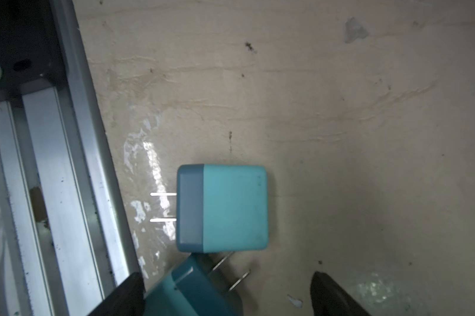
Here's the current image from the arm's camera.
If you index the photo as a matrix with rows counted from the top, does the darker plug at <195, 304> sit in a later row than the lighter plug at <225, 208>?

yes

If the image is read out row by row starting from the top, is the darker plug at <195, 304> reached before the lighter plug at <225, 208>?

no

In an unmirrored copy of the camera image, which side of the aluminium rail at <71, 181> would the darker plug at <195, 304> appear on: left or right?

right

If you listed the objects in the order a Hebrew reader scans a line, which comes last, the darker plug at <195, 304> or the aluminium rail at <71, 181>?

the aluminium rail

